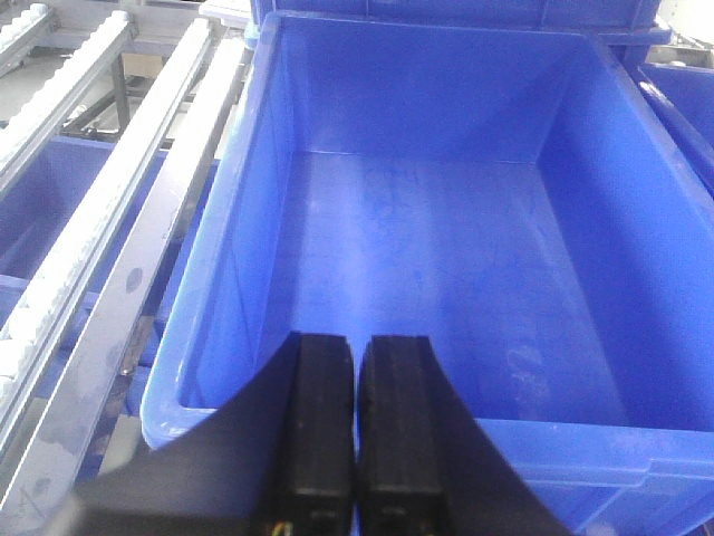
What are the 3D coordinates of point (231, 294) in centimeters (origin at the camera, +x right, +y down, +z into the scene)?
(-7.2, 3.4, 35.9)

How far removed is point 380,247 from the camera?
0.570 m

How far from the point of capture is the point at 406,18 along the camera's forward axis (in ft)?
1.937

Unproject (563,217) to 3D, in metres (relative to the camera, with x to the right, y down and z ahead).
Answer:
(0.237, -0.026, 0.591)

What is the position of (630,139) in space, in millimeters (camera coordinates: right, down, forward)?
(244, -87, 471)

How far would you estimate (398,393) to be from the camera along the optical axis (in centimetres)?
9.3

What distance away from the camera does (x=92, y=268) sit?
0.571 m

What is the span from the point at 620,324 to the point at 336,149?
0.368 meters

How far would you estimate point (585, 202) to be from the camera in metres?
0.547

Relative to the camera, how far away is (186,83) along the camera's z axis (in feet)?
2.886

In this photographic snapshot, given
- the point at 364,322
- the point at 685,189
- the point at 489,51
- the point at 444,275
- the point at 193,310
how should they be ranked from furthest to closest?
1. the point at 489,51
2. the point at 444,275
3. the point at 364,322
4. the point at 685,189
5. the point at 193,310

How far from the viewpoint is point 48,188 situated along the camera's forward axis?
3.587ft

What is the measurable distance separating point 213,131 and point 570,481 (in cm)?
58.5

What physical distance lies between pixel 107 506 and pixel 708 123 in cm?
75.3

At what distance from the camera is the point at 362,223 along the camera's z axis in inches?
23.40

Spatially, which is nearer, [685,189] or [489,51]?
[685,189]

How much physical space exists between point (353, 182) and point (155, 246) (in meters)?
0.234

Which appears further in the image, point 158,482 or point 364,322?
point 364,322

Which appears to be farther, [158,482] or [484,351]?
[484,351]

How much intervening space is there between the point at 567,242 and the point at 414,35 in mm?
269

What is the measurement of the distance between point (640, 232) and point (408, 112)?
0.948 feet

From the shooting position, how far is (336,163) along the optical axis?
2.186 feet

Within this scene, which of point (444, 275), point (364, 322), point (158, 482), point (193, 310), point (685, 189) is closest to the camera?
point (158, 482)
